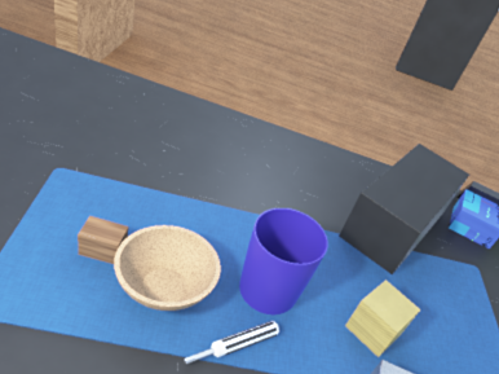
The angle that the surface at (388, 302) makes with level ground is 0°.
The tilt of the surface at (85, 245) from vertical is 0°.
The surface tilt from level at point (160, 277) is 0°.
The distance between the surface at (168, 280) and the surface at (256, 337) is 11.8 cm.
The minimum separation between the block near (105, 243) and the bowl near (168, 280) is 1.0 cm.
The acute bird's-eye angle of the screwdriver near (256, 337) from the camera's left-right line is 28°.
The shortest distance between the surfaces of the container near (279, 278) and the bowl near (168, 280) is 2.9 cm.
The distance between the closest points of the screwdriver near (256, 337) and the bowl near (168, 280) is 4.3 cm.
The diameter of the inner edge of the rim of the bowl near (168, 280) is 9.9 cm.
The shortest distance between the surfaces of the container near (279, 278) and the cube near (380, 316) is 6.0 cm.
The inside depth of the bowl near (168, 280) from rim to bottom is 3.9 cm.
